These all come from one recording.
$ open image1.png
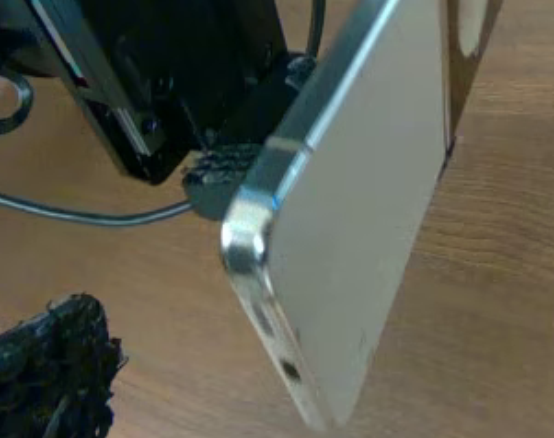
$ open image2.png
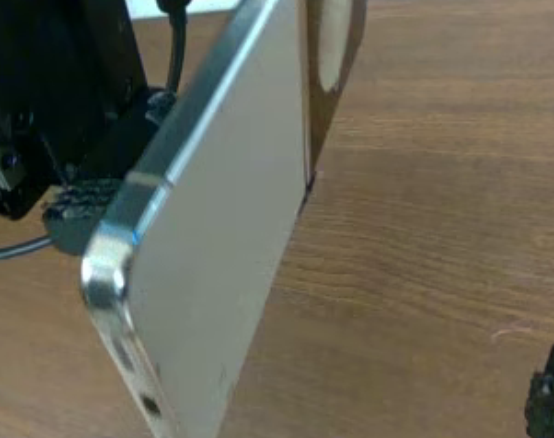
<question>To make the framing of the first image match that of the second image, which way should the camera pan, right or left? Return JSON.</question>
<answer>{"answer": "right"}</answer>
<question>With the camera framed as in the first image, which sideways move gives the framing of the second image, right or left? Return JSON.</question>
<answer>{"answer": "right"}</answer>
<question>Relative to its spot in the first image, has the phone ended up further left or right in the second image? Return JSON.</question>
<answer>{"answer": "left"}</answer>
